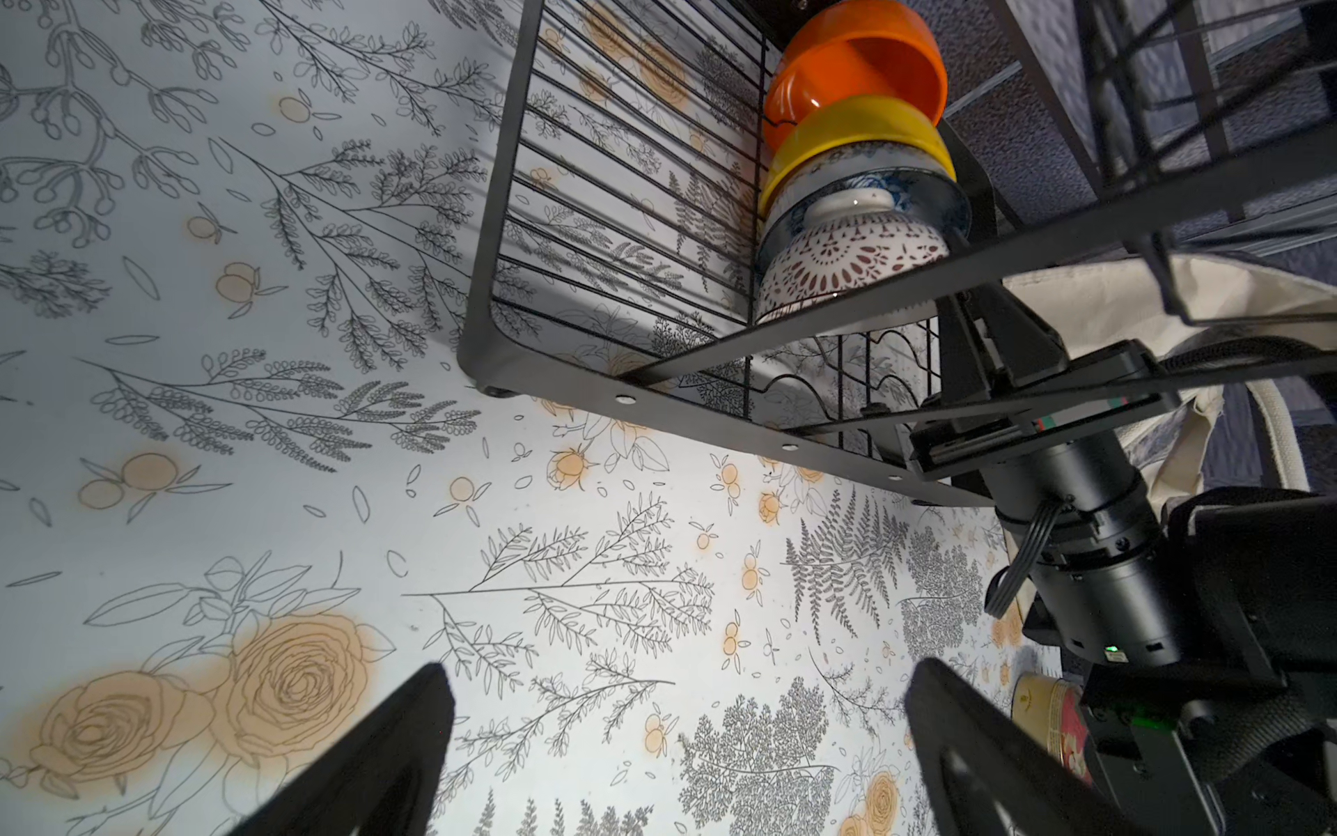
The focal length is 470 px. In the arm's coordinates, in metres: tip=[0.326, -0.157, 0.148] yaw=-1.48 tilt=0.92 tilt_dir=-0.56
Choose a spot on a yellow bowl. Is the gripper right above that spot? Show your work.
Yellow bowl: at (861, 117)
Where the gripper would land: (484, 602)
Error right in the picture ≈ 0.139 m
Error up in the picture ≈ 0.221 m
Picture right, in the arm's axes = (cos(yaw), sin(yaw)) = (cos(-1.48), sin(-1.48)) = (0.091, -0.996)
Picture up, in the arm's axes = (-sin(yaw), cos(yaw)) = (0.996, 0.091)
Move = error right × picture right + error up × picture up = 0.139 × (0.091, -0.996) + 0.221 × (0.996, 0.091) = (0.233, -0.118) m
New position = tip + move = (0.326, -0.157) + (0.233, -0.118) = (0.559, -0.275) m
Length of the move = √(0.233² + (-0.118)²) = 0.261 m
Lined up (within 0.02 m)? 0.261 ≥ 0.02, so no
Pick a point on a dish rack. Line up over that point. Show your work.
Dish rack: at (610, 326)
Where the gripper would land: (484, 602)
Error right in the picture ≈ 0.053 m
Error up in the picture ≈ 0.125 m
Picture right, in the arm's axes = (cos(yaw), sin(yaw)) = (cos(-1.48), sin(-1.48)) = (0.091, -0.996)
Picture up, in the arm's axes = (-sin(yaw), cos(yaw)) = (0.996, 0.091)
Move = error right × picture right + error up × picture up = 0.053 × (0.091, -0.996) + 0.125 × (0.996, 0.091) = (0.129, -0.041) m
New position = tip + move = (0.326, -0.157) + (0.129, -0.041) = (0.455, -0.198) m
Length of the move = √(0.129² + (-0.041)²) = 0.135 m
Already lined up (within 0.02 m)? 0.135 ≥ 0.02, so no
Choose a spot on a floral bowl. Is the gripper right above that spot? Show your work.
Floral bowl: at (856, 251)
Where the gripper would land: (484, 602)
Error right in the picture ≈ 0.125 m
Error up in the picture ≈ 0.145 m
Picture right, in the arm's axes = (cos(yaw), sin(yaw)) = (cos(-1.48), sin(-1.48)) = (0.091, -0.996)
Picture up, in the arm's axes = (-sin(yaw), cos(yaw)) = (0.996, 0.091)
Move = error right × picture right + error up × picture up = 0.125 × (0.091, -0.996) + 0.145 × (0.996, 0.091) = (0.156, -0.111) m
New position = tip + move = (0.326, -0.157) + (0.156, -0.111) = (0.482, -0.268) m
Length of the move = √(0.156² + (-0.111)²) = 0.191 m
Lined up (within 0.02 m)? 0.191 ≥ 0.02, so no
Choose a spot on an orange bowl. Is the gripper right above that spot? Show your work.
Orange bowl: at (865, 47)
Where the gripper would land: (484, 602)
Error right in the picture ≈ 0.167 m
Error up in the picture ≈ 0.288 m
Picture right, in the arm's axes = (cos(yaw), sin(yaw)) = (cos(-1.48), sin(-1.48)) = (0.091, -0.996)
Picture up, in the arm's axes = (-sin(yaw), cos(yaw)) = (0.996, 0.091)
Move = error right × picture right + error up × picture up = 0.167 × (0.091, -0.996) + 0.288 × (0.996, 0.091) = (0.302, -0.140) m
New position = tip + move = (0.326, -0.157) + (0.302, -0.140) = (0.628, -0.297) m
Length of the move = √(0.302² + (-0.140)²) = 0.333 m
Lined up (within 0.02 m)? 0.333 ≥ 0.02, so no
